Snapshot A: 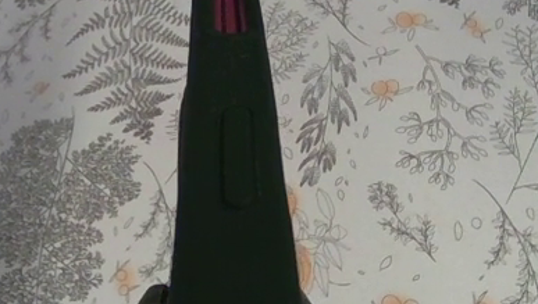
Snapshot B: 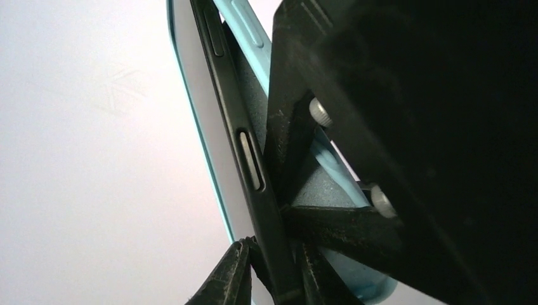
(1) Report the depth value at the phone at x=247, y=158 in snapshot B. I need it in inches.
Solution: 3.5 inches
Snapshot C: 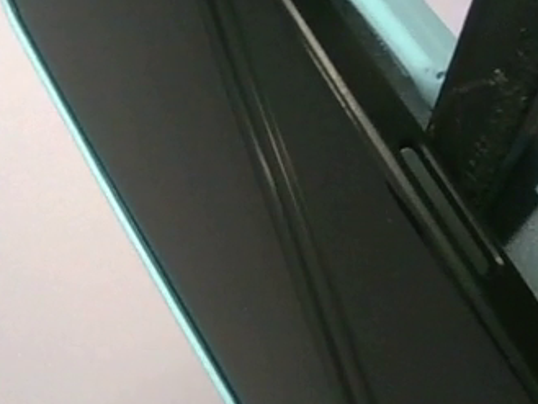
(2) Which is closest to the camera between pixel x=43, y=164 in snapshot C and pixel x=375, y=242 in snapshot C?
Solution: pixel x=375, y=242 in snapshot C
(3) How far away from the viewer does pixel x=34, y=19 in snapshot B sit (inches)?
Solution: 15.2 inches
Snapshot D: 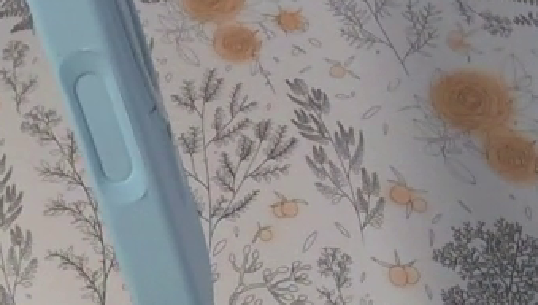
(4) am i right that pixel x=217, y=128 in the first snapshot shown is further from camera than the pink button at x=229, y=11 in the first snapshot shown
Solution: no
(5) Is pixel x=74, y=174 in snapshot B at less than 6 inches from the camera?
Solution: no
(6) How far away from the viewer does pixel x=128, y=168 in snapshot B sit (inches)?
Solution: 15.5 inches
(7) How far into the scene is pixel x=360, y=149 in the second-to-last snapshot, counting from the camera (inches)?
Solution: 3.6 inches
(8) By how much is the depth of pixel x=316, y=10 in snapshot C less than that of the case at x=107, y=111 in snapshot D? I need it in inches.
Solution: 0.8 inches
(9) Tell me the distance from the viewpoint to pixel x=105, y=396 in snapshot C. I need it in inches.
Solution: 15.9 inches
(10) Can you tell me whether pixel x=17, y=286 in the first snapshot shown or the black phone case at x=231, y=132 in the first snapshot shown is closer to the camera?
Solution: the black phone case at x=231, y=132 in the first snapshot shown
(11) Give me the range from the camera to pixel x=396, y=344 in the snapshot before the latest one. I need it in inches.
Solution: 4.2 inches
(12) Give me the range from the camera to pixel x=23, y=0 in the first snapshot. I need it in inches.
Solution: 18.2 inches
